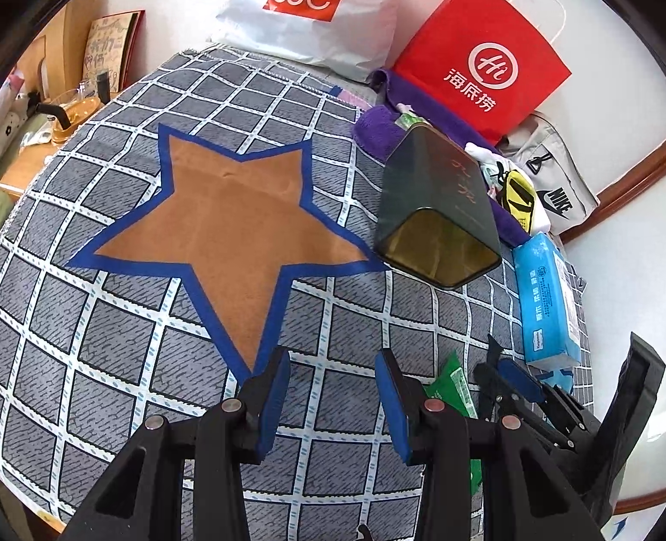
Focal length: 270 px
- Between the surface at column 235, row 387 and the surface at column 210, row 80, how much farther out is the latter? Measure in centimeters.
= 8.2
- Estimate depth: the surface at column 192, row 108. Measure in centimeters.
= 17.4
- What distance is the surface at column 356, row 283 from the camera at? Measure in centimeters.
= 16.9
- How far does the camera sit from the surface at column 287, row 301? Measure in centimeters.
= 14.2
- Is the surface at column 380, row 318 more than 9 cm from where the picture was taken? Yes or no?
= yes
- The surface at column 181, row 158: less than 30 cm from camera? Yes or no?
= yes
